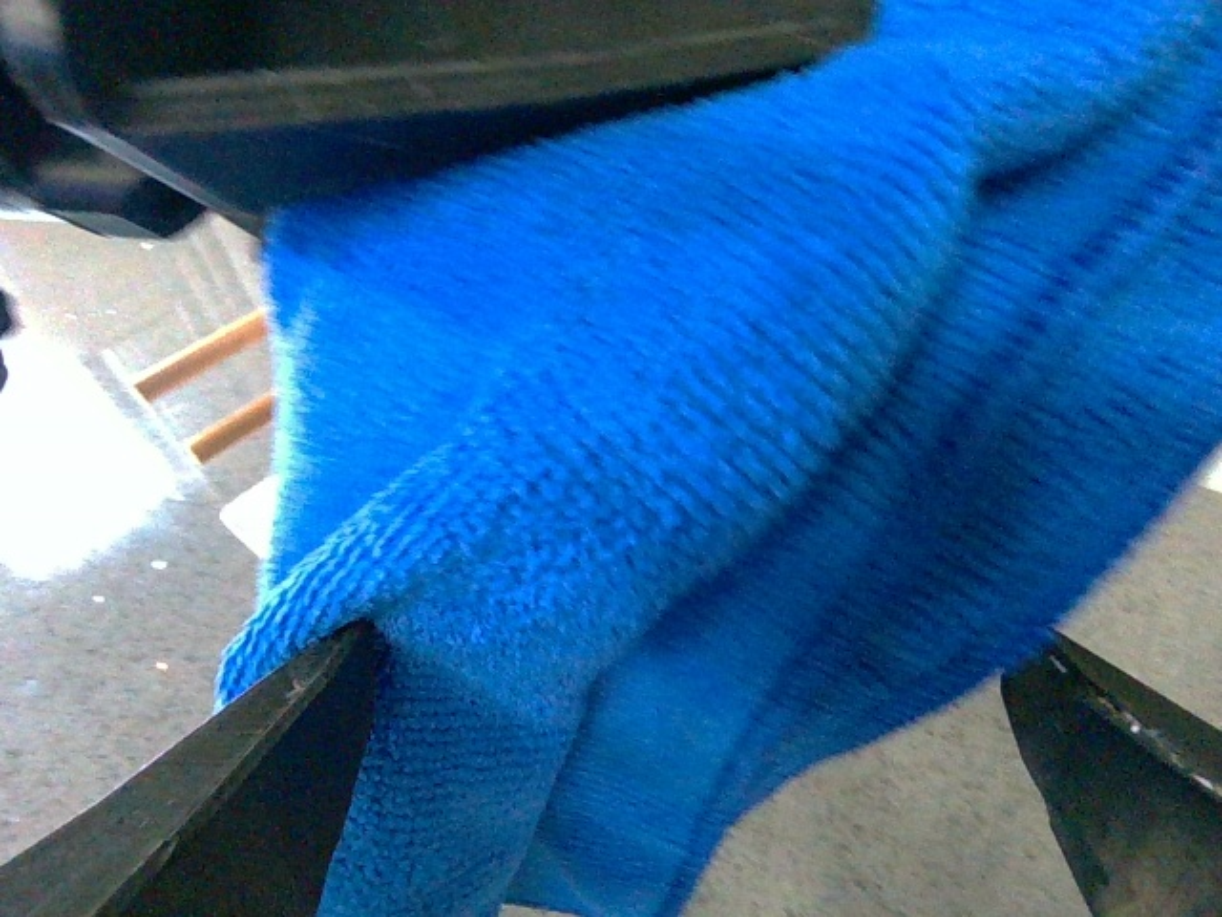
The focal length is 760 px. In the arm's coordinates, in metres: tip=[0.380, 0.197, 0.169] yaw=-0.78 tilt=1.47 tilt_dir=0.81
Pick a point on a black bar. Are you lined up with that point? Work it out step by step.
Black bar: at (438, 67)
Going straight down, the gripper lands at: (670, 638)
Offset right in the picture ≈ -0.012 m
Offset up in the picture ≈ 0.015 m
Picture right, in the arm's axes = (cos(yaw), sin(yaw)) = (cos(-0.78), sin(-0.78)) = (0.711, -0.703)
Picture up, in the arm's axes = (-sin(yaw), cos(yaw)) = (0.703, 0.711)
Move = offset right · picture right + offset up · picture up = -0.012 · (0.711, -0.703) + 0.015 · (0.703, 0.711) = (0.002, 0.019) m
Goal = tip + move = (0.380, 0.197) + (0.002, 0.019) = (0.382, 0.216) m
Distance to move = √(0.002² + 0.019²) = 0.019 m
Lined up (within 0.02 m)? 0.019 < 0.02, so yes
